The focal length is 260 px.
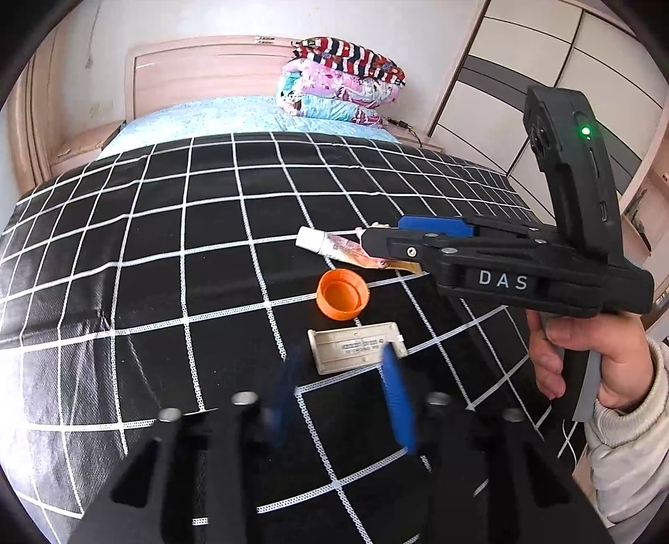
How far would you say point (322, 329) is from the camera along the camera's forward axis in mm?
141

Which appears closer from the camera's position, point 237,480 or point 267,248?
point 237,480

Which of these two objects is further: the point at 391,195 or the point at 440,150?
the point at 440,150

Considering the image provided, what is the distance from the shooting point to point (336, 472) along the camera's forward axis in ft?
0.314

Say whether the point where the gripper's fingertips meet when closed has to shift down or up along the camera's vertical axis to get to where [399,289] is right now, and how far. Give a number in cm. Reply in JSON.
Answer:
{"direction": "up", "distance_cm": 3.2}

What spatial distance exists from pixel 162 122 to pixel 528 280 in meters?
1.494

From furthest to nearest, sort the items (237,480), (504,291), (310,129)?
(310,129)
(504,291)
(237,480)

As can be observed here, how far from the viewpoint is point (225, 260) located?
0.149 metres

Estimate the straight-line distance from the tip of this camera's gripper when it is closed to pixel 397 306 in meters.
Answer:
0.055

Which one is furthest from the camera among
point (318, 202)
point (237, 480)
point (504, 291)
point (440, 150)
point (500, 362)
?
point (440, 150)

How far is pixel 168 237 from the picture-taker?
0.478ft

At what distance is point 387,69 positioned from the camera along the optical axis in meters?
1.046

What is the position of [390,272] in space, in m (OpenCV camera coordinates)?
(0.036, -0.010, 0.182)

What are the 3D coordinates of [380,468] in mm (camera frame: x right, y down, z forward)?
(20, 89, 101)

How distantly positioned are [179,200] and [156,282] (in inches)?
3.17

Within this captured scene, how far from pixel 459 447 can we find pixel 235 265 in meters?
0.146

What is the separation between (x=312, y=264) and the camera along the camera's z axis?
16.6cm

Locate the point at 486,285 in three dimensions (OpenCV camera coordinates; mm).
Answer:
(61, 0, 95)

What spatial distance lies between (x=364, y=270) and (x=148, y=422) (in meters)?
0.161

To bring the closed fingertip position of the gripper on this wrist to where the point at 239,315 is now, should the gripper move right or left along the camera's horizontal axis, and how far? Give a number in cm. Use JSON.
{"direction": "left", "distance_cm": 5.4}

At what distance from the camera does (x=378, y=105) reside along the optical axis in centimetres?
123.8

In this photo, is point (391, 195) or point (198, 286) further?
point (391, 195)

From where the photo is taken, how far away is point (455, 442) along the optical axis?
5.6cm

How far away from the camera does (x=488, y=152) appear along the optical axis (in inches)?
58.01

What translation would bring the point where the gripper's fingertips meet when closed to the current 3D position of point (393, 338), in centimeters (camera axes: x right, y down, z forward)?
(3.2, -0.3, 1.8)

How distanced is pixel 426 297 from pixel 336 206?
0.105 m
